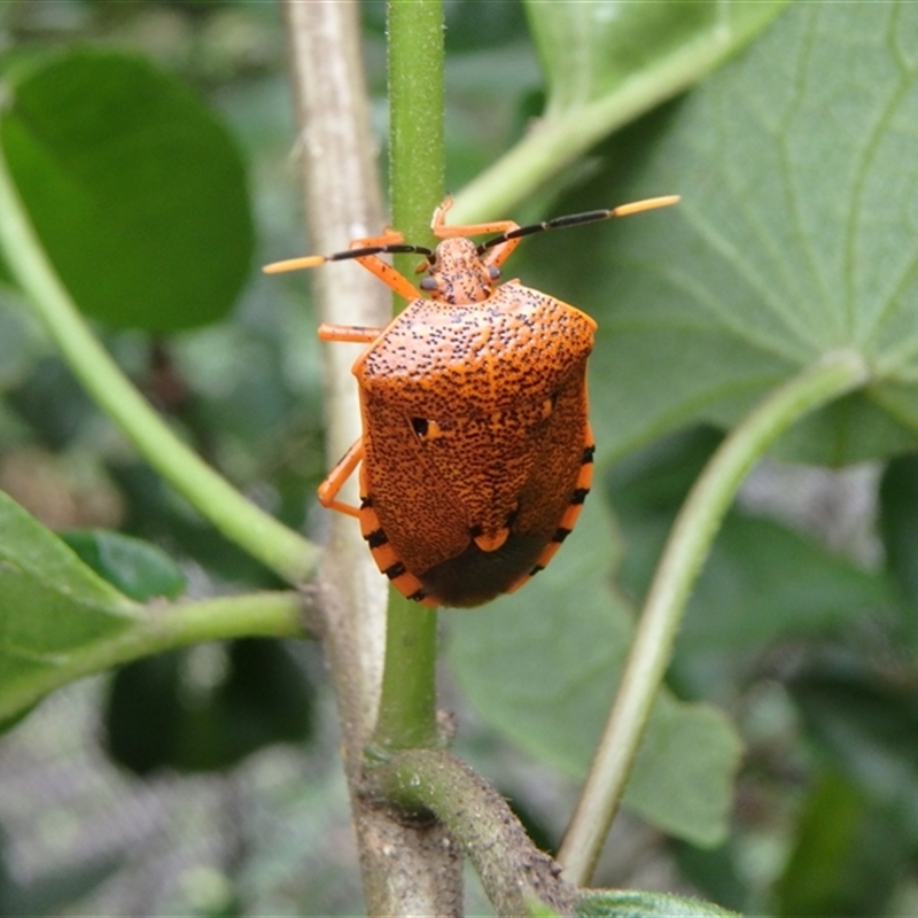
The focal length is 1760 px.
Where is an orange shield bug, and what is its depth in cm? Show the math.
Position in the image: (468, 415)
Opposite edges: (458, 605), (479, 226)
Apparent span = √((479 - 458)² + (605 - 226)²) = 380 px
Actual span ≈ 1.4 cm
Distance = focal length · actual span / apparent span = 1760 · 1.4 / 380 = 6.5 cm
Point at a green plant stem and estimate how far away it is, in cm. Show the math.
Position in the image: (677, 593)
Opposite edges: (567, 878), (829, 355)
Apparent span = √((829 - 567)² + (878 - 355)²) = 585 px
Actual span ≈ 2.2 cm
Distance = focal length · actual span / apparent span = 1760 · 2.2 / 585 = 6.6 cm
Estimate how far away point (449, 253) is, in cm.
7.2
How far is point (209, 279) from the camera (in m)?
0.094
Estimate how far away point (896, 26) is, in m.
0.069
